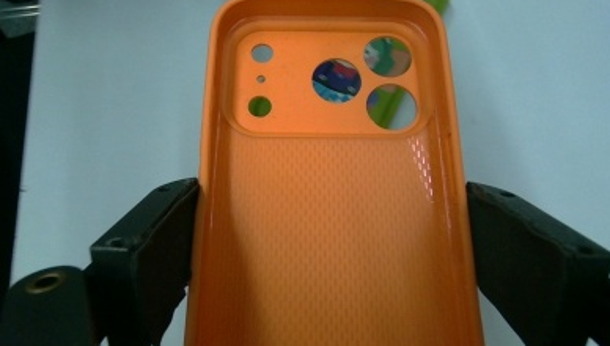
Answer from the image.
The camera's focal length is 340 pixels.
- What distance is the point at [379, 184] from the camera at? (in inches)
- About 3.6 inches
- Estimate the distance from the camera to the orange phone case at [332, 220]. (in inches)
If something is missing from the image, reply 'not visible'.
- About 3.5 inches
